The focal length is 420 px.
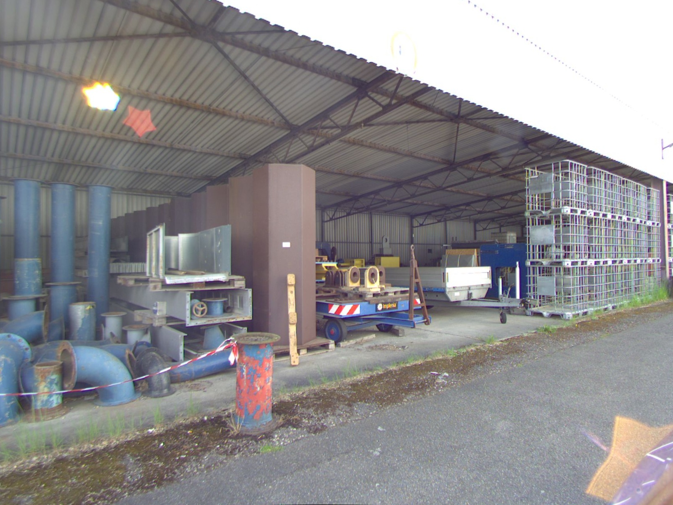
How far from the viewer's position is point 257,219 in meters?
6.18

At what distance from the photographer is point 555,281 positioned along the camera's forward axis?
9.56 m

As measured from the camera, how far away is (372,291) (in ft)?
22.5

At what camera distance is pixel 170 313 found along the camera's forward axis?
556 cm

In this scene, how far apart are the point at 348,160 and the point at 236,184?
365 inches

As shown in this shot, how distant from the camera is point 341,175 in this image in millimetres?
17457

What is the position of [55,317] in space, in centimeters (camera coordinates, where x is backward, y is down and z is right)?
(-574, 88, -394)

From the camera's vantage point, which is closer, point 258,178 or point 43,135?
point 258,178

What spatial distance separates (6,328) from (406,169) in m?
15.0

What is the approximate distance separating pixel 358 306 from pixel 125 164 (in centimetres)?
1114

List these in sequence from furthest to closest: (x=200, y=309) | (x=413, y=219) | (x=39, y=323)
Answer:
(x=413, y=219) → (x=39, y=323) → (x=200, y=309)

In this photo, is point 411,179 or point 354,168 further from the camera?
point 411,179

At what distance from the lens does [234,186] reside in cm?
678

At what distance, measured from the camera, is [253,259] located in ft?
20.8

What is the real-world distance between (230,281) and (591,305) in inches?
358

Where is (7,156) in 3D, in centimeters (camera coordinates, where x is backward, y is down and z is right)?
(-1198, -272, -969)

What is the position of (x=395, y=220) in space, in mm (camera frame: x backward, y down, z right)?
(-26899, -1991, 3757)

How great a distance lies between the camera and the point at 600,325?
28.3 ft

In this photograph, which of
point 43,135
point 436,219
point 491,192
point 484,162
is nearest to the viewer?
point 43,135

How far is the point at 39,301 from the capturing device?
19.9 feet

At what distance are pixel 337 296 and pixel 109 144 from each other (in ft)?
30.3

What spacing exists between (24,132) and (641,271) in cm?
1851
